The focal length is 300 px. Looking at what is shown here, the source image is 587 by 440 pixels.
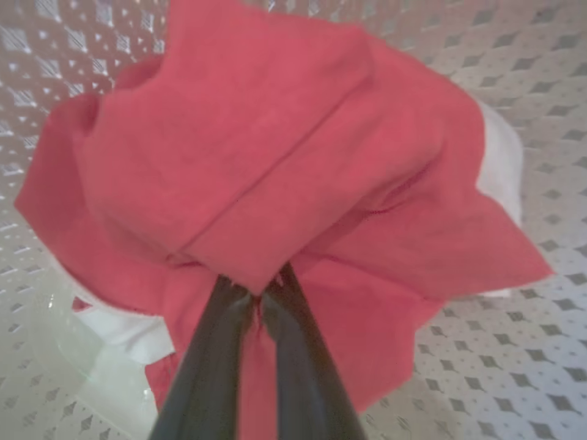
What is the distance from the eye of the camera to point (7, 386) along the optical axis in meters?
0.139

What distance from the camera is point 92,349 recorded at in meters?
0.174

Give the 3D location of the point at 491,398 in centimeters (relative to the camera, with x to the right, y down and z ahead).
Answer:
(9.0, 8.2, 14.4)

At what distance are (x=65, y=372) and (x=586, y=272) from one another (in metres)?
0.269

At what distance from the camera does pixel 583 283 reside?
0.132 meters

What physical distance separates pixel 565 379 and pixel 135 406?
222 mm

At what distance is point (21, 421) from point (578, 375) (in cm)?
26.0

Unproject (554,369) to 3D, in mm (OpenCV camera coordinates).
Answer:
(109, 63, 131)

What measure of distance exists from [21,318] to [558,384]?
24.8 cm

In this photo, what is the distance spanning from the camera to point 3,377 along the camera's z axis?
0.448ft

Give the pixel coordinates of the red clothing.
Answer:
(268, 153)

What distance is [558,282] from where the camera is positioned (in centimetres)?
14.0

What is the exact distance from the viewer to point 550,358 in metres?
0.134

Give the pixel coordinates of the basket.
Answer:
(580, 214)

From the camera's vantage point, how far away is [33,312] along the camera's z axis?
0.478 feet

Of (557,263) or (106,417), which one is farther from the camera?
(106,417)

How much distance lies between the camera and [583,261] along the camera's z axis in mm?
132
